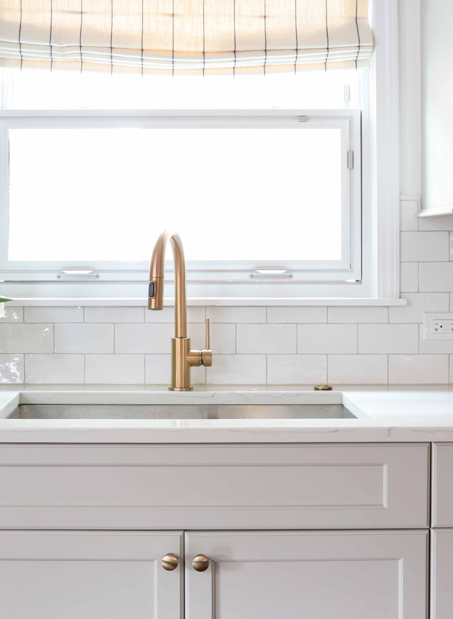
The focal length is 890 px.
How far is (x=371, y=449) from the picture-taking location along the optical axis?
1.89 m

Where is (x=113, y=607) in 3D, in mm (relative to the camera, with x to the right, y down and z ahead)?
(-237, 620, 1844)

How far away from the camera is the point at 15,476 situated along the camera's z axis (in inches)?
72.0

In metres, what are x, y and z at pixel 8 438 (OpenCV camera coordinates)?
(-0.45, 0.27, 1.81)

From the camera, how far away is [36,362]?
97.8 inches

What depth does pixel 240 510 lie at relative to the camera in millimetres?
1866

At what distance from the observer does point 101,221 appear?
101 inches

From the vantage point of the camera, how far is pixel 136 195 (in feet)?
8.41

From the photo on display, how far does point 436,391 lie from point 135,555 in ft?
3.28

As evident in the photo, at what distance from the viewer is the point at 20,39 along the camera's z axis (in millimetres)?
2488

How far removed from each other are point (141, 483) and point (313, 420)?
1.28 feet

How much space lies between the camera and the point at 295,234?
8.55 ft

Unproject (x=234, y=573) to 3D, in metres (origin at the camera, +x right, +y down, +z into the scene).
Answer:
(0.01, 0.55, 1.86)

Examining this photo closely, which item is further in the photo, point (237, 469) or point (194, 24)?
point (194, 24)

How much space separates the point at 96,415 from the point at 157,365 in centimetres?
25

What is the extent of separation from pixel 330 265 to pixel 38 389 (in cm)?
90

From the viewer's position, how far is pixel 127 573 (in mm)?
1849

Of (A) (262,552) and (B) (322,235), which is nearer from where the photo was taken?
(A) (262,552)

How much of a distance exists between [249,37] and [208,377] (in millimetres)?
972

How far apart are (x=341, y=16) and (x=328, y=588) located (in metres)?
1.58

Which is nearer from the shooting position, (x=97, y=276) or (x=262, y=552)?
(x=262, y=552)
